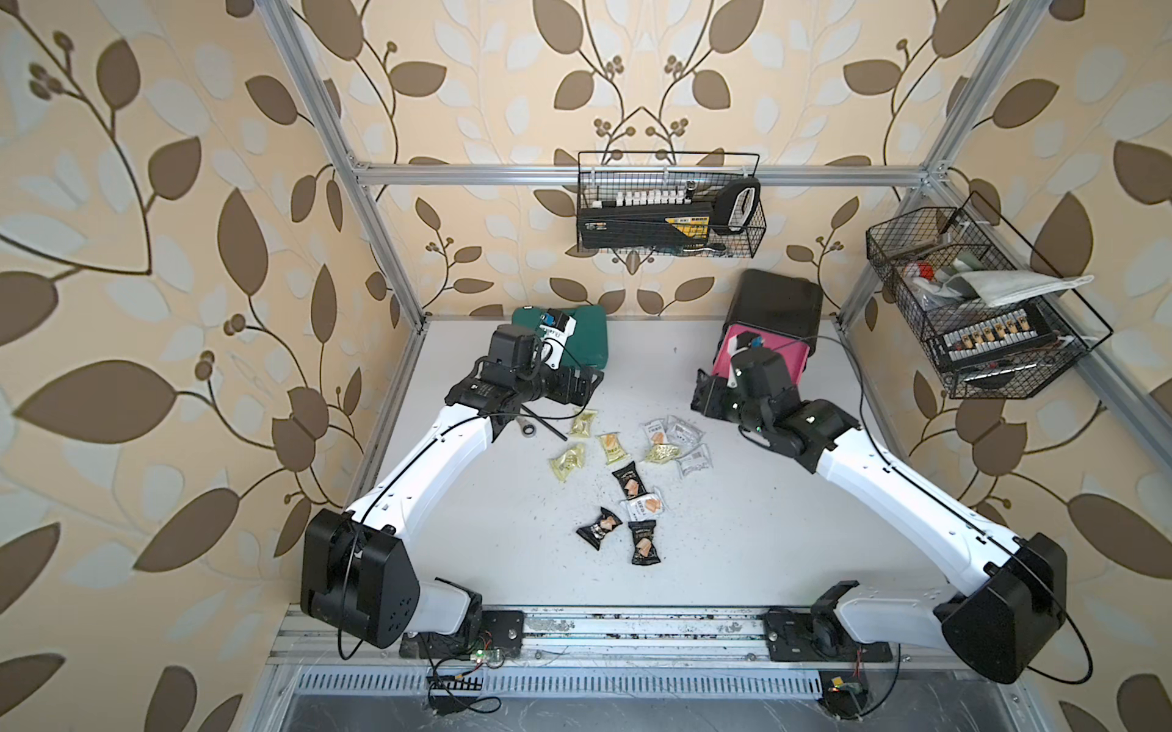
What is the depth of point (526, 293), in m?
1.208
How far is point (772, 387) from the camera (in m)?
0.579
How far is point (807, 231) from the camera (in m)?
1.060
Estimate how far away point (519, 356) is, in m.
0.633
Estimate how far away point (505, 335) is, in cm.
61.3
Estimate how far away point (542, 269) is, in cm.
114.9
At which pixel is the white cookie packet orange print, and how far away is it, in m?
(655, 429), 0.993 m
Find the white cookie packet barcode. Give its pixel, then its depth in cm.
(700, 458), 95.0 cm
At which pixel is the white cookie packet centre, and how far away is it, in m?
(646, 506), 0.882 m
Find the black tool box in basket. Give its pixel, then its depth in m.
(632, 219), 0.834 m
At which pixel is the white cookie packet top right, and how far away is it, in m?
(679, 432), 0.982 m
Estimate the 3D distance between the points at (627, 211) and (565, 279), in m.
0.366
